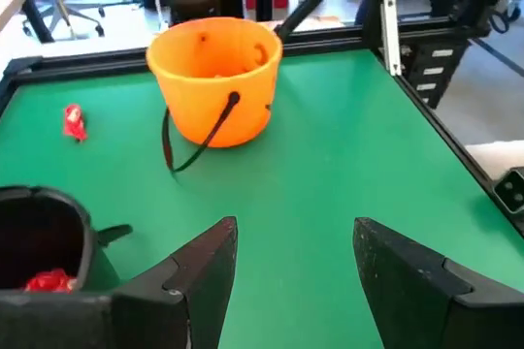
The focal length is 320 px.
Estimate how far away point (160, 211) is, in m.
0.407
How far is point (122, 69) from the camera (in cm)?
61.9
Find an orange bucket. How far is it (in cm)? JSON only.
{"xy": [212, 57], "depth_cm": 50.7}
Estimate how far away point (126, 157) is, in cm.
47.3
